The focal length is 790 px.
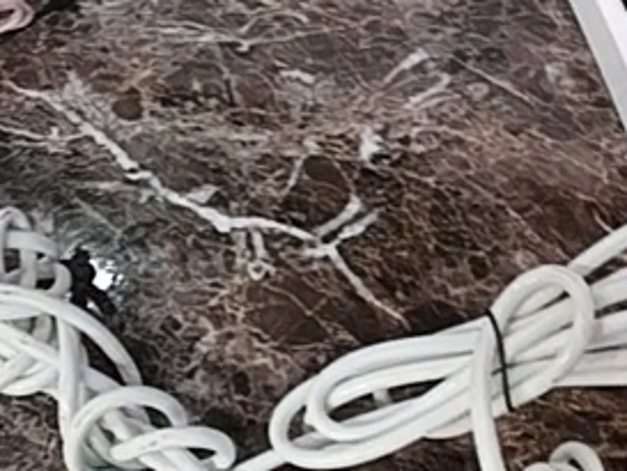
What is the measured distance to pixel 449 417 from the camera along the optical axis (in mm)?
260

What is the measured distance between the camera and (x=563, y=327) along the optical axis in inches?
10.14

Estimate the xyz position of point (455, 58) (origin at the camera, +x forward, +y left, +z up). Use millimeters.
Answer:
(338, -64, 77)

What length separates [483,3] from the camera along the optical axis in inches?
13.54

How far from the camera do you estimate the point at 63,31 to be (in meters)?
0.376

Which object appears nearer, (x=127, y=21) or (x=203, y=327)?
(x=203, y=327)

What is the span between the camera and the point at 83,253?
33.9 centimetres

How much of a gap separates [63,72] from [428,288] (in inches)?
8.06

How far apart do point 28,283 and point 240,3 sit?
165 mm

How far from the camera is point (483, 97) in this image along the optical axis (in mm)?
331

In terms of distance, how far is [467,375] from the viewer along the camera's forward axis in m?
0.263

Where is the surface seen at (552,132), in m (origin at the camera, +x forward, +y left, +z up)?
(0.322, -0.102, 0.042)

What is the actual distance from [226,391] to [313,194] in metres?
0.090

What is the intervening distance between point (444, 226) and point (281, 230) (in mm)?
68

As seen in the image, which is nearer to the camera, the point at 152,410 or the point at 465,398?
the point at 465,398

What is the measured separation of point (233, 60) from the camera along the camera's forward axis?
0.355 metres

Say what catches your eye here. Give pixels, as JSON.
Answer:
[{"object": "coiled cords", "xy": [529, 341]}]
